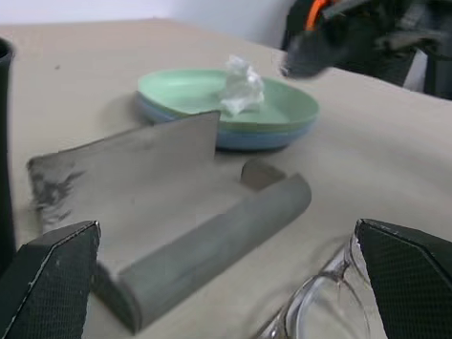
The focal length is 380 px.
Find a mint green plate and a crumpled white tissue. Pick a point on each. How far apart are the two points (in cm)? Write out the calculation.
Mint green plate: pixel (205, 99), depth ≈ 43.2 cm
Crumpled white tissue: pixel (242, 81), depth ≈ 36.9 cm
Difference across the image ≈ 3.4 cm
Depth difference = 43.2 − 36.9 = 6.3 cm
Straight-line distance = √(difference across the image² + depth difference²) = √(3.4² + 6.3²) = 7.2 cm
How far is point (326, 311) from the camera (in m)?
0.190
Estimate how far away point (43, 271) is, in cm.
6.8
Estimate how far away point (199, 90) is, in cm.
45.6
